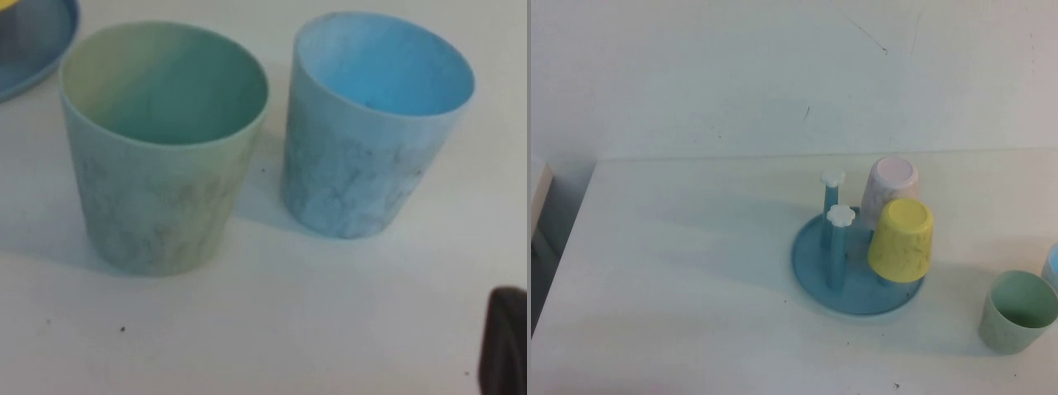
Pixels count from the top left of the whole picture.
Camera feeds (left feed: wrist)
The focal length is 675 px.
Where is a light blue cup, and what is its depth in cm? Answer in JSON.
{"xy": [374, 129], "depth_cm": 27.4}
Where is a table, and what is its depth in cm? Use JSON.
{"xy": [359, 320], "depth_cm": 29.6}
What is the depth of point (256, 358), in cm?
27.3
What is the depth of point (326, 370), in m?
0.28
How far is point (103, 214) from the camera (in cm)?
26.4
